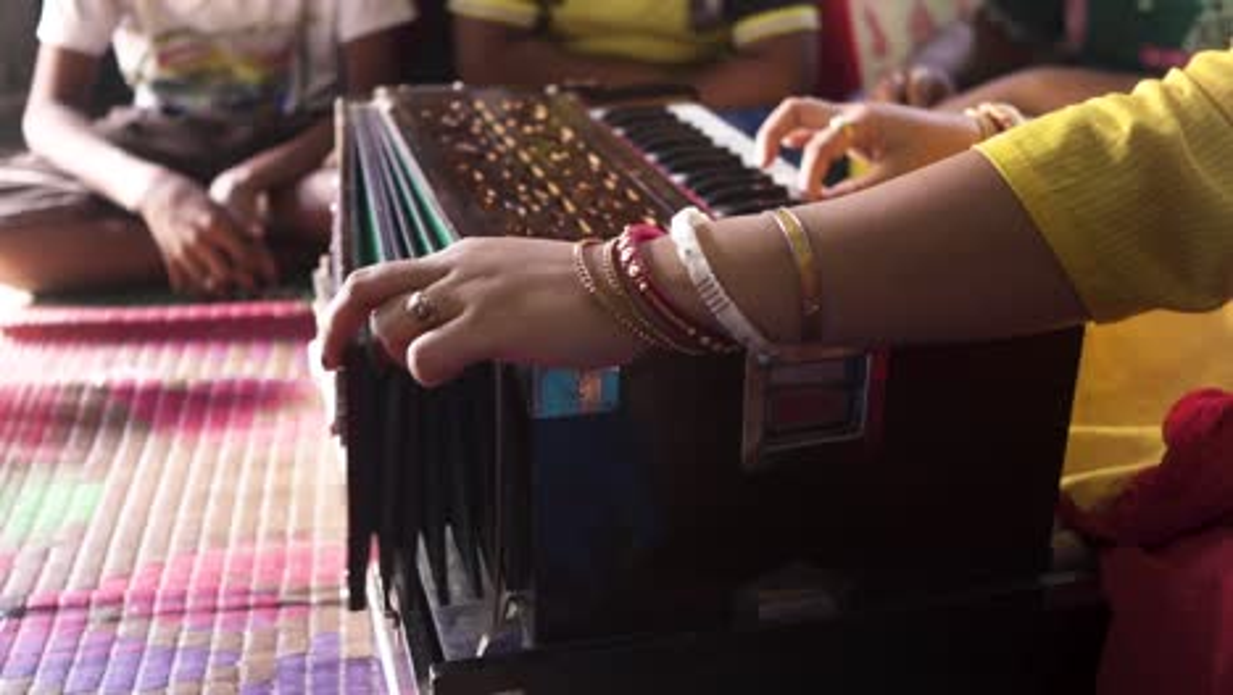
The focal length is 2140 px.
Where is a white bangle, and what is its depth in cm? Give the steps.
Pixel: (712, 285)
Opposite edges: (673, 217), (762, 359)
Size in pixels = √((762 − 673)² + (359 − 217)²) = 168 px
Real size ≈ 7.0 cm
Depth = focal length × real size ÷ size in pixels = 2140 × 7.0 ÷ 168 = 89.2 cm
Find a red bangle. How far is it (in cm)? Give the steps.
Pixel: (654, 293)
Opposite edges: (620, 235), (710, 351)
Size in pixels = √((710 − 620)² + (351 − 235)²) = 147 px
Real size ≈ 6.2 cm
Depth = focal length × real size ÷ size in pixels = 2140 × 6.2 ÷ 147 = 90.3 cm
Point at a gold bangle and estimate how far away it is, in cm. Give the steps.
Pixel: (802, 259)
Opposite edges: (786, 209), (815, 311)
Size in pixels = √((815 − 786)² + (311 − 209)²) = 106 px
Real size ≈ 4.5 cm
Depth = focal length × real size ÷ size in pixels = 2140 × 4.5 ÷ 106 = 90.8 cm
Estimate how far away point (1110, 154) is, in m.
0.912
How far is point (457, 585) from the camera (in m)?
1.058
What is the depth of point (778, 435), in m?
0.993
